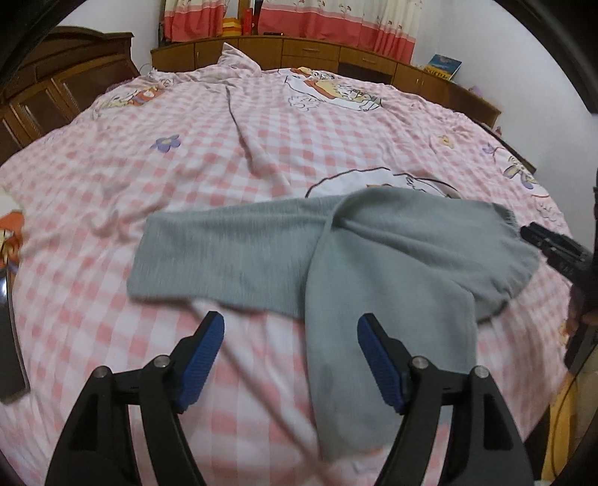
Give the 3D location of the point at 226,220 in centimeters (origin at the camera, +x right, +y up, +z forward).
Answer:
(-6.3, 3.5, 22.2)

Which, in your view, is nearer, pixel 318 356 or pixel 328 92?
pixel 318 356

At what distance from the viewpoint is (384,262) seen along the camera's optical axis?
20.5cm

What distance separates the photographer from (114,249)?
7.74 inches

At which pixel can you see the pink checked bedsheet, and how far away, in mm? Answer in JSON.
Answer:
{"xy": [187, 157], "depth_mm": 280}

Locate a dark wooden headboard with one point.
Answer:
(56, 86)

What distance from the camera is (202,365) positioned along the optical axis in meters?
0.08

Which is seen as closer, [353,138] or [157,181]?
[157,181]

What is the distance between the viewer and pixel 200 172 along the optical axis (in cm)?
27.7

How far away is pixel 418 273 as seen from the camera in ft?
0.62

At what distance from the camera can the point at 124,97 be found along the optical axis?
38.7 centimetres

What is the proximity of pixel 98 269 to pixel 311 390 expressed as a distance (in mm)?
228

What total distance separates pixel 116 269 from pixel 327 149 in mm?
346

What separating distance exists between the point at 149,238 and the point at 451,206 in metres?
0.40

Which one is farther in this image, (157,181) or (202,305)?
(157,181)

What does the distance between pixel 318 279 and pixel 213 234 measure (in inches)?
4.21

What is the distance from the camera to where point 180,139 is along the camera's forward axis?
0.995ft

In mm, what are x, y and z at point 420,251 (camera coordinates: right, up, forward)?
(132, 4, 204)

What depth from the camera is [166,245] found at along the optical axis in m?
0.20
